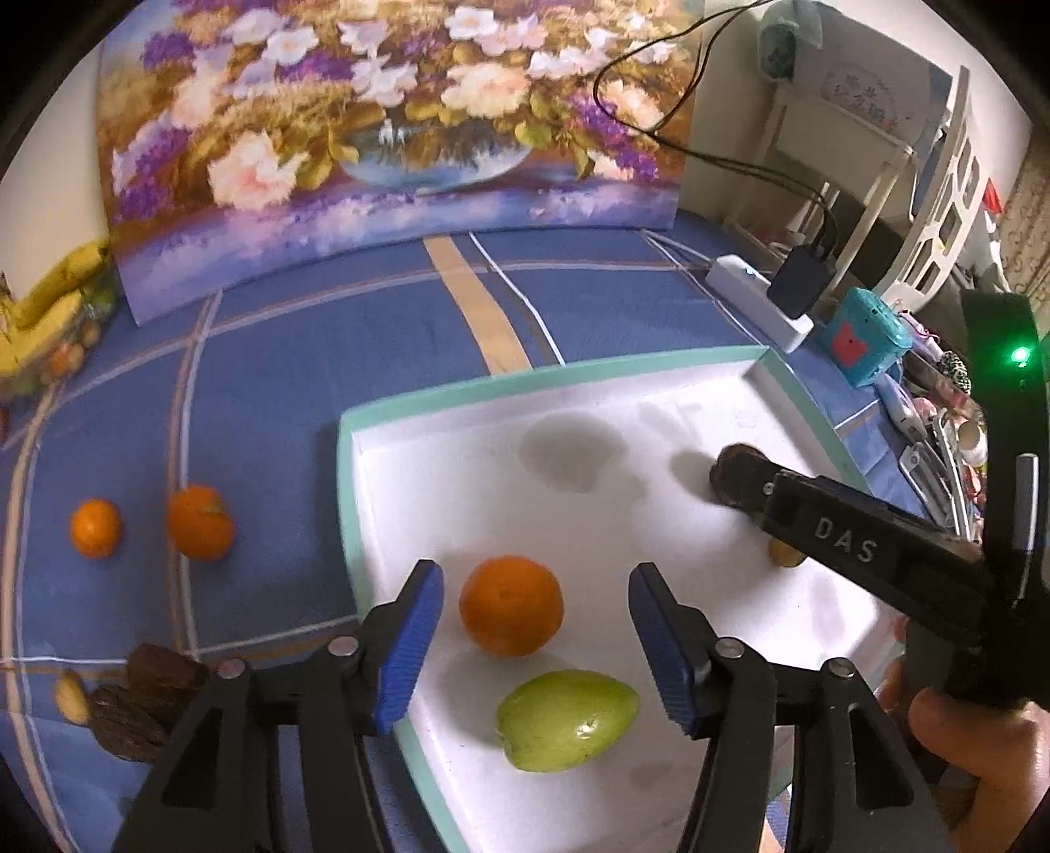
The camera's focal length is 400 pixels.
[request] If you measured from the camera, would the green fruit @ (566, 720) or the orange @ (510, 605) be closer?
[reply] the green fruit
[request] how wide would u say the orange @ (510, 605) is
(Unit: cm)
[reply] ~3.9 cm
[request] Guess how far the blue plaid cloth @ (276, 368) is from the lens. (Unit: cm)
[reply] ~20.9 cm
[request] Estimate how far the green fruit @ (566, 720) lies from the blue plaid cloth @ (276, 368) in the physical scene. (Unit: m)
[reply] ~0.242 m
